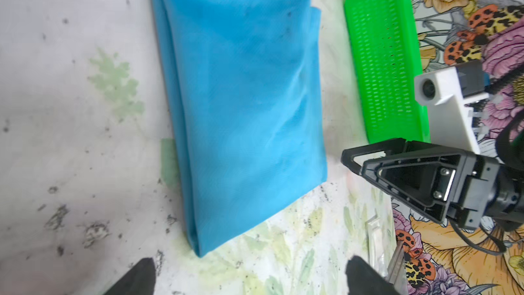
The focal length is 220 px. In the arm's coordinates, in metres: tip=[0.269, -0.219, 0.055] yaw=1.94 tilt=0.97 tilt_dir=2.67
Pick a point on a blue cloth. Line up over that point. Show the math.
Blue cloth: pixel (239, 21)
Where the gripper would land: (194, 248)
Gap right in the image ≈ 0.017 m
Gap up in the image ≈ 0.132 m
Image right, in the arm's axes = (cos(yaw), sin(yaw)) = (cos(1.94), sin(1.94)) = (-0.361, 0.933)
Image up, in the arm's axes = (-sin(yaw), cos(yaw)) = (-0.933, -0.361)
Move = gap right × image right + gap up × image up = 0.017 × (-0.361, 0.933) + 0.132 × (-0.933, -0.361) = (-0.129, -0.032) m
Target = tip + move = (0.269, -0.219) + (-0.129, -0.032) = (0.140, -0.251) m
Length of the move = √((-0.129)² + (-0.032)²) = 0.133 m
Lined up to begin with (within 0.02 m)? 0.133 ≥ 0.02, so no
